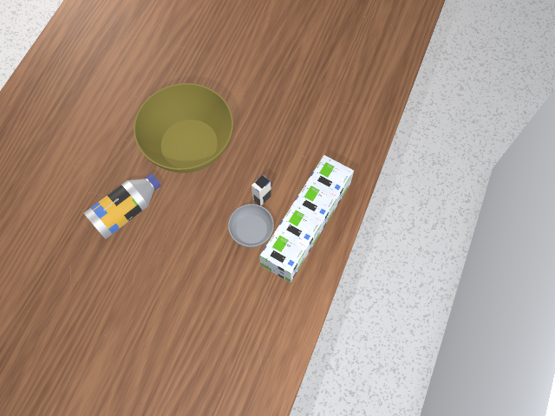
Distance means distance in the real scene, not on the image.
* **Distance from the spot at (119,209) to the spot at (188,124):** 0.23 m
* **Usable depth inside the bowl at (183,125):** 0.07 m
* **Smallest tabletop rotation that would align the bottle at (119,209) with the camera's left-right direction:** 42 deg
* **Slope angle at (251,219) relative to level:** 1 deg
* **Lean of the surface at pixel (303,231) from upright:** 90 deg
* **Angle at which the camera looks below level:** 68 deg
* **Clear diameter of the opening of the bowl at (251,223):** 0.08 m
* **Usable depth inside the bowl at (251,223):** 0.02 m
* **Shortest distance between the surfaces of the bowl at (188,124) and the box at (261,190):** 0.08 m
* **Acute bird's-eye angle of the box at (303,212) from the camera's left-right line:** 59 deg
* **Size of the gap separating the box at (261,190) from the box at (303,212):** 0.05 m
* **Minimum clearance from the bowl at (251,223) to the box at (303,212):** 0.01 m
